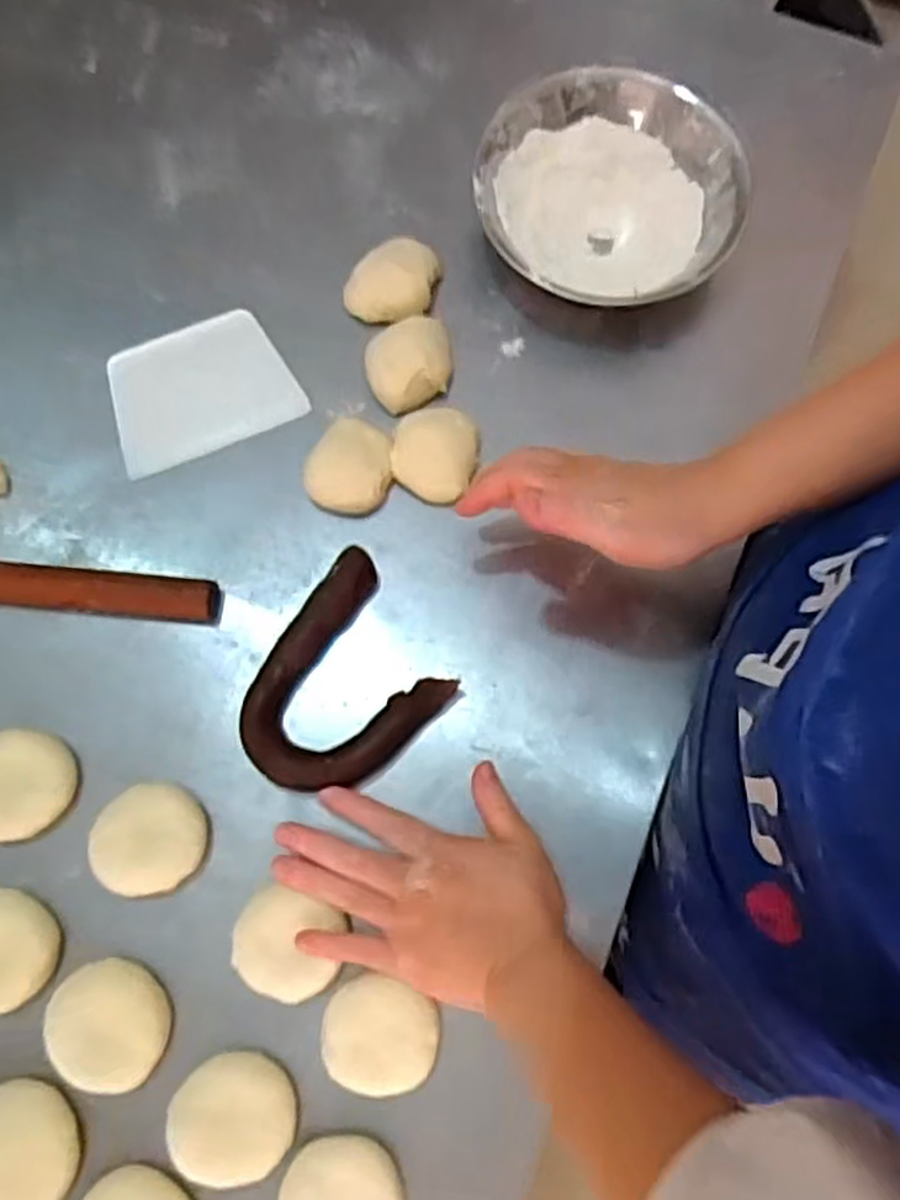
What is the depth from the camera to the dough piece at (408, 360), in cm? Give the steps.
Edge pixels: (409, 317), (409, 413)
Actual size across the line of sight ≈ 6.7 cm
Size in the image = 413 - 317 = 96 px
Focal length ≈ 860 px
Depth = focal length × actual size / size in the image = 860 × 6.7 / 96 = 60.0 cm
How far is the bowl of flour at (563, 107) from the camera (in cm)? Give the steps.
Edge pixels: (472, 185), (750, 185)
Actual size across the line of sight ≈ 20.0 cm
Size in the image = 750 - 472 = 278 px
Depth = focal length × actual size / size in the image = 860 × 20.0 / 278 = 61.9 cm
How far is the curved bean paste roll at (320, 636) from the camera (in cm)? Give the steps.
Edge pixels: (379, 582), (239, 723)
Actual size across the line of sight ≈ 12.7 cm
Size in the image = √((379 - 239)² + (723 - 582)²) = 199 px
Depth = focal length × actual size / size in the image = 860 × 12.7 / 199 = 54.9 cm
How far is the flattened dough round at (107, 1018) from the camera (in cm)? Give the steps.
Edge pixels: (107, 958), (107, 1095)
Actual size across the line of sight ≈ 7.9 cm
Size in the image = 1095 - 958 = 137 px
Depth = focal length × actual size / size in the image = 860 × 7.9 / 137 = 49.6 cm
